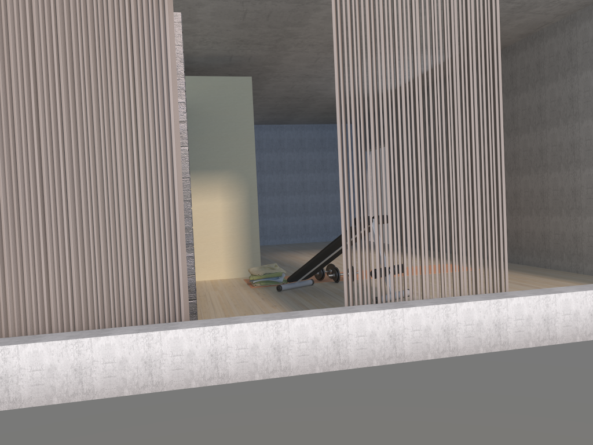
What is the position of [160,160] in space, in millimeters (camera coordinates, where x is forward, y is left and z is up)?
(2815, 748, 338)

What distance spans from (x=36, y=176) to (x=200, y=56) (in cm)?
410

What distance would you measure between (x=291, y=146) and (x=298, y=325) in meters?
9.45

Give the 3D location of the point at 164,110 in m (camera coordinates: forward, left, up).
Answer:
(2.84, 0.73, 0.62)

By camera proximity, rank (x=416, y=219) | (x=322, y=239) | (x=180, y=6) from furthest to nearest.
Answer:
1. (x=322, y=239)
2. (x=180, y=6)
3. (x=416, y=219)

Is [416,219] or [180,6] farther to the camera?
[180,6]

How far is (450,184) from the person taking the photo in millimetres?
3192

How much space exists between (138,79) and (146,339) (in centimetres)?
138

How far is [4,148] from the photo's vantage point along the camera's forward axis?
264 centimetres

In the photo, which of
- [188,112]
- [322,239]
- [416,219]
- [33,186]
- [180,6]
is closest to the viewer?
[33,186]

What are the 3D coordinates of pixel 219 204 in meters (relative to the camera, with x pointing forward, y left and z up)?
(6.39, 0.95, 0.22)

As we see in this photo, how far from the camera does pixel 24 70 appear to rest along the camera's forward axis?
2.65 metres

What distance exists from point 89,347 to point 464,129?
2484 mm

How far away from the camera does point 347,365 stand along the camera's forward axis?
2.85 meters

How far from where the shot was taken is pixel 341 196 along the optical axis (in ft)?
9.96

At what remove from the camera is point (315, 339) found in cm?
280

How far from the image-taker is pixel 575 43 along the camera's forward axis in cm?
541

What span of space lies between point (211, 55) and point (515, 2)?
3.45m

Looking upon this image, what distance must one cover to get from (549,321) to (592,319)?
31 centimetres

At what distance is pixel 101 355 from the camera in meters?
2.56

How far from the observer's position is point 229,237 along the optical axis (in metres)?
6.42

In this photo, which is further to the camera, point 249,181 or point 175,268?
point 249,181
